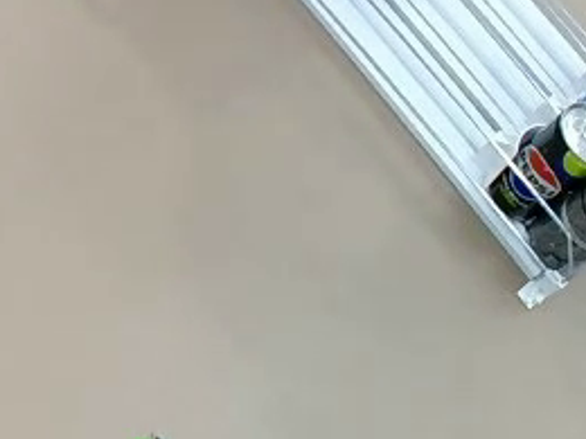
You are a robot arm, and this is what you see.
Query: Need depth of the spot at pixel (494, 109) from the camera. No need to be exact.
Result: 70 centimetres.
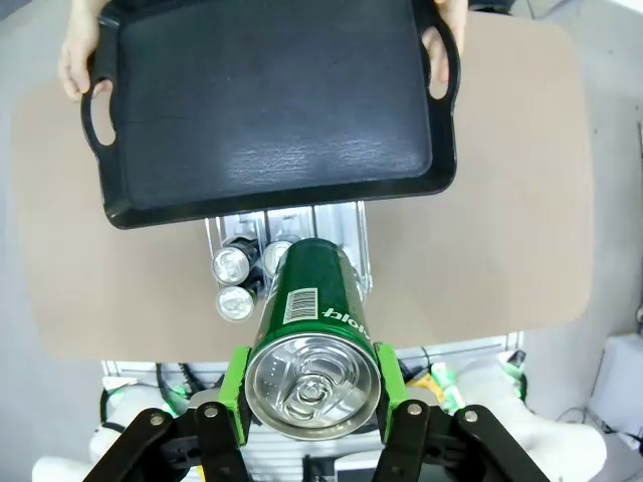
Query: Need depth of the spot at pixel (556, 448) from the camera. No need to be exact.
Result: 45 centimetres.
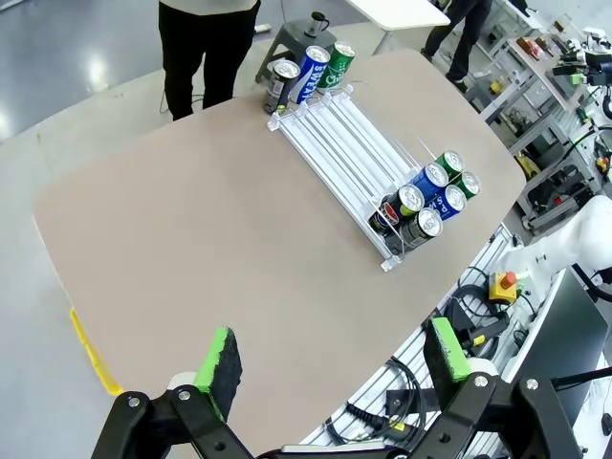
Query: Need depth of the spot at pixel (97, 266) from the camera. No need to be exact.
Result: 48 centimetres.
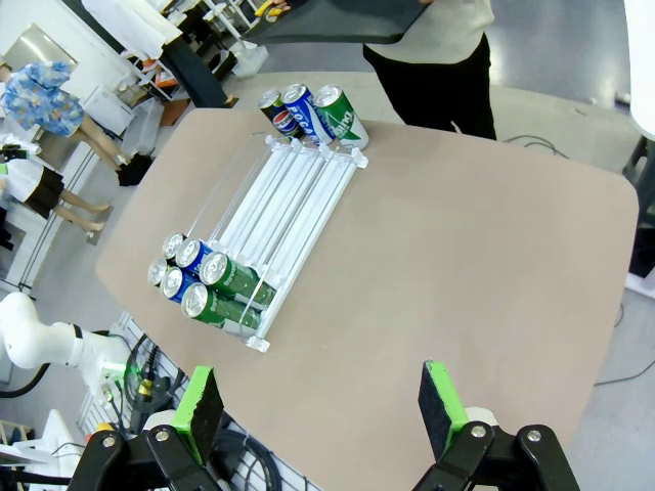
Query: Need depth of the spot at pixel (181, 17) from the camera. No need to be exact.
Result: 238 centimetres.
